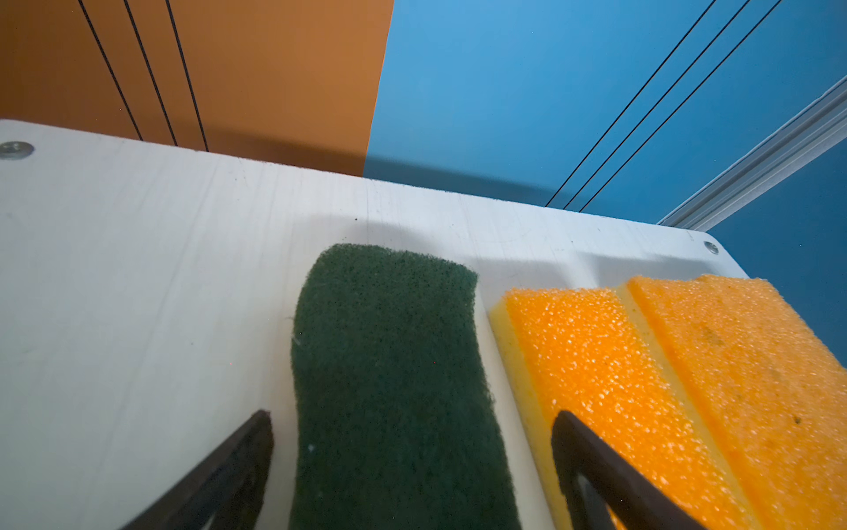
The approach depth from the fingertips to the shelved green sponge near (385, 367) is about 1.1 centimeters.
